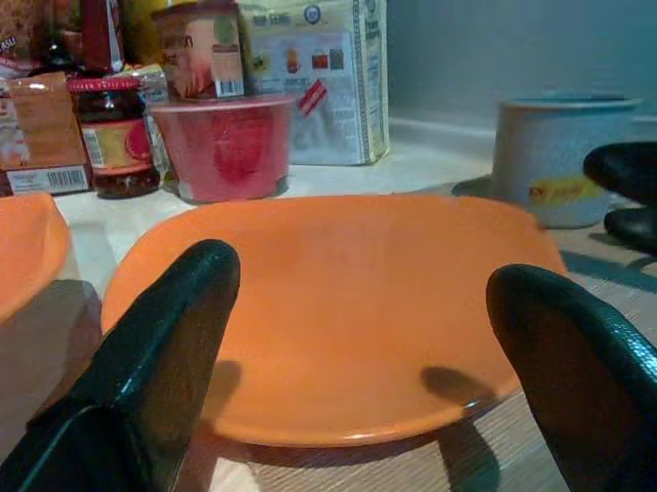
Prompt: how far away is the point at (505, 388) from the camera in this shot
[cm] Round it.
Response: approx. 12 centimeters

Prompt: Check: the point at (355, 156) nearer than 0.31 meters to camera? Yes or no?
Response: no

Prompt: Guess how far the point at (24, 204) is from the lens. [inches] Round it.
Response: approx. 7 inches

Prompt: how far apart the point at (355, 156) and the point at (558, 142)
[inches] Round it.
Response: approx. 10 inches

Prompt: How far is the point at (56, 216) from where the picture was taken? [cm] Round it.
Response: approx. 16 centimeters

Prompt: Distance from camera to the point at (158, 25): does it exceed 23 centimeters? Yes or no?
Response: yes

